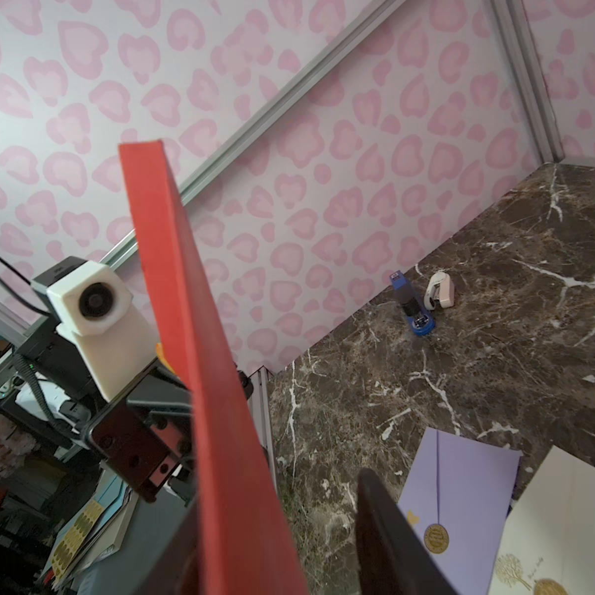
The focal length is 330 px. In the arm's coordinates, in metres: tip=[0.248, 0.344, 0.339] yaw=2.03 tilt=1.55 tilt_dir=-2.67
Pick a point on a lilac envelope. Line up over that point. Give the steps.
Lilac envelope: pixel (478, 467)
Where the gripper would land: below the picture
Offset right in the picture ≈ 0.034 m
Offset up in the picture ≈ 0.184 m
Picture right, in the arm's axes = (cos(yaw), sin(yaw)) = (cos(2.03), sin(2.03)) = (-0.443, 0.896)
Picture up, in the arm's axes = (-sin(yaw), cos(yaw)) = (-0.896, -0.443)
Move = offset right × picture right + offset up × picture up = 0.034 × (-0.443, 0.896) + 0.184 × (-0.896, -0.443) = (-0.180, -0.051) m
Goal = tip + move = (0.248, 0.344) + (-0.180, -0.051) = (0.068, 0.293) m
Length of the move = √((-0.180)² + (-0.051)²) = 0.187 m
Already lined up (within 0.02 m)? 0.187 ≥ 0.02, so no
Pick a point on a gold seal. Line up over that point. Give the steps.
Gold seal: pixel (435, 534)
Where the gripper would land: below the picture
Offset right in the picture ≈ -0.036 m
Offset up in the picture ≈ 0.143 m
Picture right, in the arm's axes = (cos(yaw), sin(yaw)) = (cos(2.03), sin(2.03)) = (-0.443, 0.896)
Picture up, in the arm's axes = (-sin(yaw), cos(yaw)) = (-0.896, -0.443)
Move = offset right × picture right + offset up × picture up = -0.036 × (-0.443, 0.896) + 0.143 × (-0.896, -0.443) = (-0.112, -0.096) m
Goal = tip + move = (0.248, 0.344) + (-0.112, -0.096) = (0.136, 0.248) m
Length of the move = √((-0.112)² + (-0.096)²) = 0.148 m
Already lined up (within 0.02 m)? 0.148 ≥ 0.02, so no
